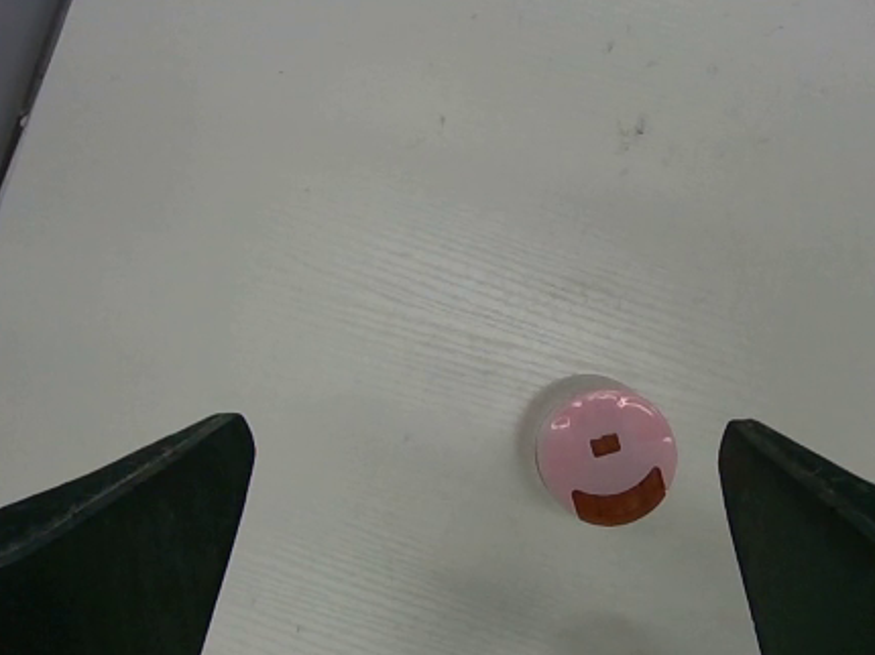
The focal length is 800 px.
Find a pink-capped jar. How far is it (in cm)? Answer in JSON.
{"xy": [607, 444], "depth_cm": 26.6}
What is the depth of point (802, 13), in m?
0.388
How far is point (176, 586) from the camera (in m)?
0.118
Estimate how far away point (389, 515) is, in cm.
36.9
